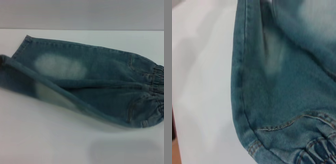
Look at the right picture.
The camera sees point (227, 99) at a depth of 397 millimeters.
Point (214, 140) and point (215, 68) differ in depth, and the closer of them is point (214, 140).
Ranking point (184, 74) and point (207, 122) by depth, the farther comes out as point (184, 74).
The z-distance from the camera to point (200, 92) is 441 millimeters.
The 3D distance between point (207, 122) and point (201, 74) comes to 131 millimeters.
From where the picture was taken, point (201, 74) is about 474 millimeters away.
Point (200, 92) lies at a distance from point (215, 68) of about 64 millimeters.
Point (227, 99) and point (184, 74) sit about 162 millimeters from each other.
